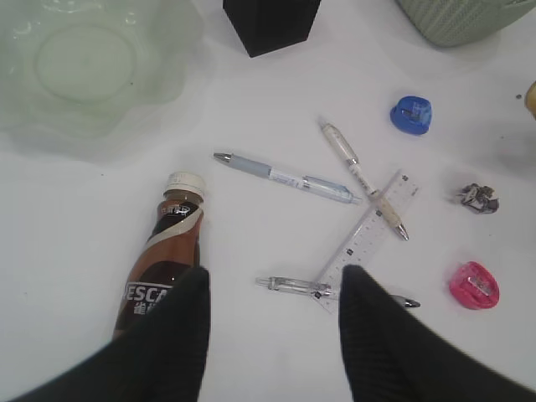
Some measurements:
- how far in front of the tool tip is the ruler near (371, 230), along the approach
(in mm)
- 247 mm.
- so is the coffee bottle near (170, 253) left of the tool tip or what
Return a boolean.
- True
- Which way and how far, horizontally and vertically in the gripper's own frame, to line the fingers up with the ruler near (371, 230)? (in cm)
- 9.3 cm to the right, 10.5 cm down.
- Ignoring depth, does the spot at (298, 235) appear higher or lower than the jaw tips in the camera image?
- Higher.
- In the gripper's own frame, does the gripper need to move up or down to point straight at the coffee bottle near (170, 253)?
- Down.
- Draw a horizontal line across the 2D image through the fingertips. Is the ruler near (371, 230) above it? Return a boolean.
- True.
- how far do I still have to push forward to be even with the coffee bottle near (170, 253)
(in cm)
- 16.9 cm.
